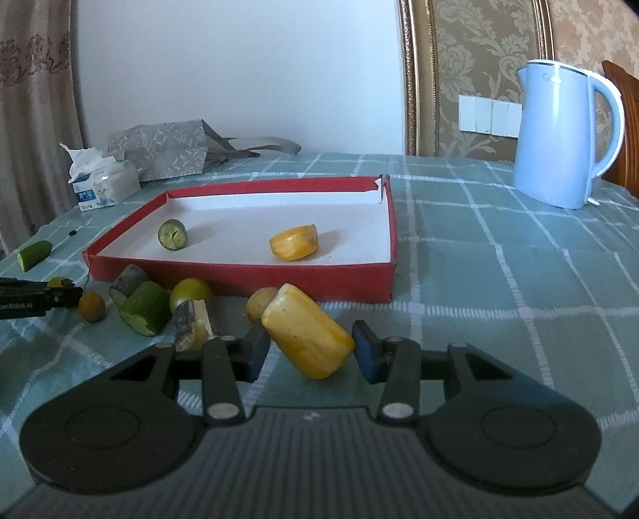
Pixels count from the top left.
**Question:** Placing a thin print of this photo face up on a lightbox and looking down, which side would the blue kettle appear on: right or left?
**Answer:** right

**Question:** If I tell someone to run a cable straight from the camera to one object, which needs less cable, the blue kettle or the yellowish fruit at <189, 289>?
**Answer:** the yellowish fruit

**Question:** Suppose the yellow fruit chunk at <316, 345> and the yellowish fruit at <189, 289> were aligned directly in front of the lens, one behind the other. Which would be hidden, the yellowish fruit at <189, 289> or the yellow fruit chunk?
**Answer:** the yellowish fruit

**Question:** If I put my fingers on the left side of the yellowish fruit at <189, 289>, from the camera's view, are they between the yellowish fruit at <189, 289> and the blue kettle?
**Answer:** no

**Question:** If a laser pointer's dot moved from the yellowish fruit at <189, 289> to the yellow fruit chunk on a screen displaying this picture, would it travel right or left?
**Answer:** right

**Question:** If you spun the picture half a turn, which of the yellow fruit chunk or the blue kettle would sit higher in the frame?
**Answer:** the yellow fruit chunk

